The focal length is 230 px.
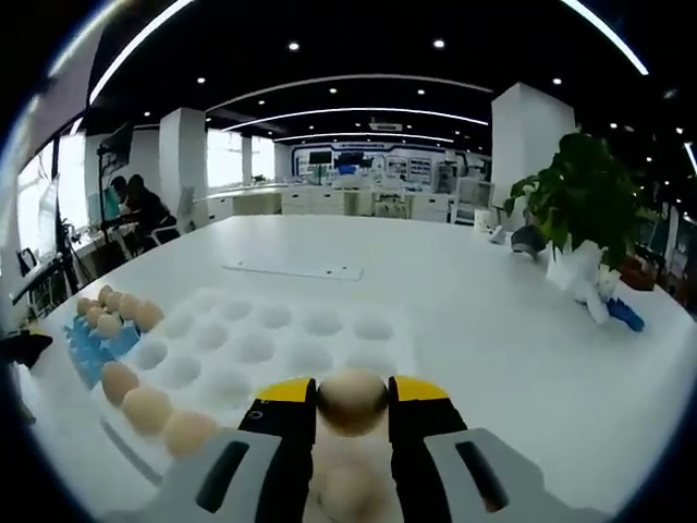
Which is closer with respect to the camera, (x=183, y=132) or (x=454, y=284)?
(x=454, y=284)

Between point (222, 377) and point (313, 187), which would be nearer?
point (222, 377)

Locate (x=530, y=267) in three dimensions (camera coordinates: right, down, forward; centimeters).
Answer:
(48.2, -0.8, 48.2)

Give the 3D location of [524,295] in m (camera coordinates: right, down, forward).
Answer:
(0.327, 0.048, 0.346)

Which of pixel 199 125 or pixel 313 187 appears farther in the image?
pixel 199 125

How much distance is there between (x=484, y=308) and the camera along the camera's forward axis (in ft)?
1.031

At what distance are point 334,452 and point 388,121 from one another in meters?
6.898

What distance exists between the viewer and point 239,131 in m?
5.006

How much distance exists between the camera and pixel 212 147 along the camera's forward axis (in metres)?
4.326

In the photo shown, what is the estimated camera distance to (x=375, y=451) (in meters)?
0.105

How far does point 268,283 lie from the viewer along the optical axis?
0.385 meters

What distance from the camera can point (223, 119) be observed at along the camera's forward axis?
13.575 feet

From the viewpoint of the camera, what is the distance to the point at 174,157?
282.9 cm

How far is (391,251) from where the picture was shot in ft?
1.838

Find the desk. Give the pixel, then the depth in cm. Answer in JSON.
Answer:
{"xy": [523, 360], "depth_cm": 20.4}

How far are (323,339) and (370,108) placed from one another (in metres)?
5.434

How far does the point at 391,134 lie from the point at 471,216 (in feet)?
15.030

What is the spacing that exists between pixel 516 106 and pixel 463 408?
3.651 m

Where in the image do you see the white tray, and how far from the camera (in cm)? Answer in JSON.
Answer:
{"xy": [272, 333], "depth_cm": 21.4}
